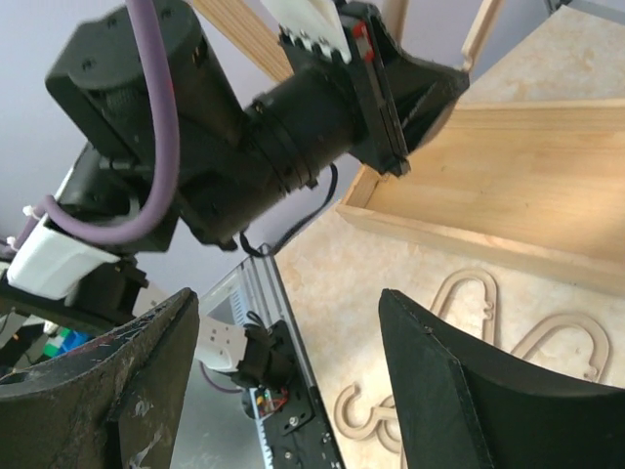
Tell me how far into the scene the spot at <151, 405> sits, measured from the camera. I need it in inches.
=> 3.9
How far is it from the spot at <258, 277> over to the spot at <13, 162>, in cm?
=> 48.6
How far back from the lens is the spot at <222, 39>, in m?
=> 0.648
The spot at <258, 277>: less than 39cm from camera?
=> No.
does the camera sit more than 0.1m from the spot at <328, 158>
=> Yes.
